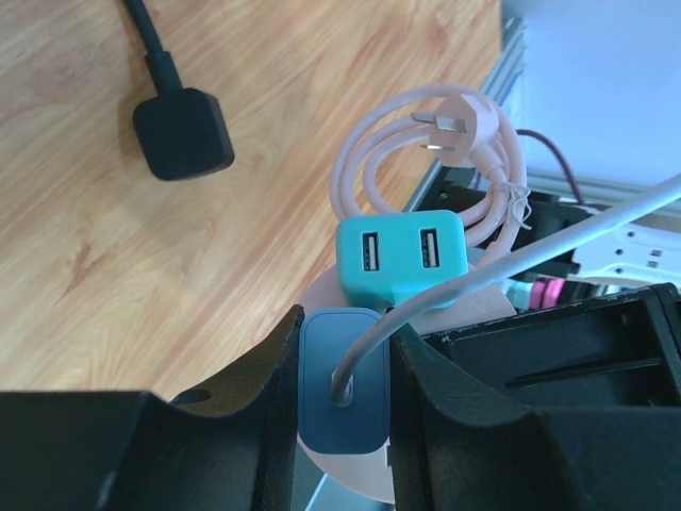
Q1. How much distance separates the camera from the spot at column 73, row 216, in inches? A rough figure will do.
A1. That's 7 in.

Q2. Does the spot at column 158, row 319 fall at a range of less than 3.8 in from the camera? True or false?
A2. false

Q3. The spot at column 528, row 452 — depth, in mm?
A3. 35 mm or so.

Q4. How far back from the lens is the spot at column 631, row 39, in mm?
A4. 523 mm from the camera.

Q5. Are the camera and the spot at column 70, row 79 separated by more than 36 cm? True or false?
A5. false

